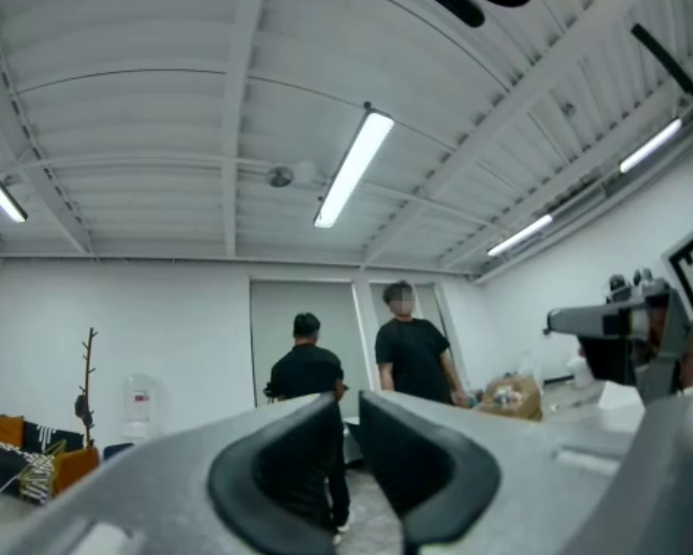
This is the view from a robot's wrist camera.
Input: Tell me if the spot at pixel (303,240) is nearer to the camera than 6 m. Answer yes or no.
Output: yes
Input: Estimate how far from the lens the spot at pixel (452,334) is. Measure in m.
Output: 3.92 m
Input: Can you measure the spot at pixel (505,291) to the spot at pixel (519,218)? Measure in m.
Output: 2.09 m
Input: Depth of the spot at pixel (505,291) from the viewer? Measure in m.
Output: 4.24 m
